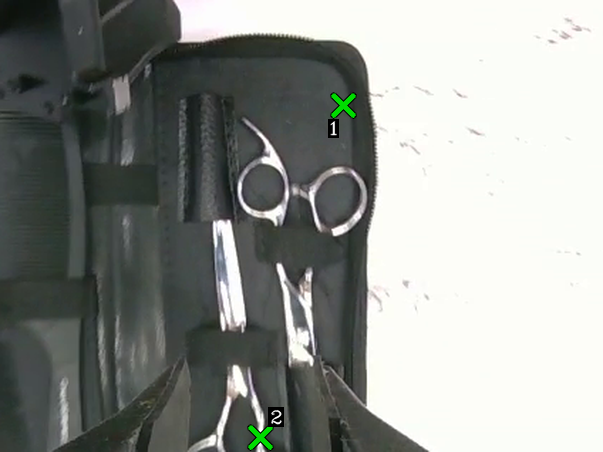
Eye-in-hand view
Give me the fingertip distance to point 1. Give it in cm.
14.4 centimetres
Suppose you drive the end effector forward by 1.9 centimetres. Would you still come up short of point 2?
yes
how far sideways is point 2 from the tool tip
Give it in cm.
right: 0.1 centimetres
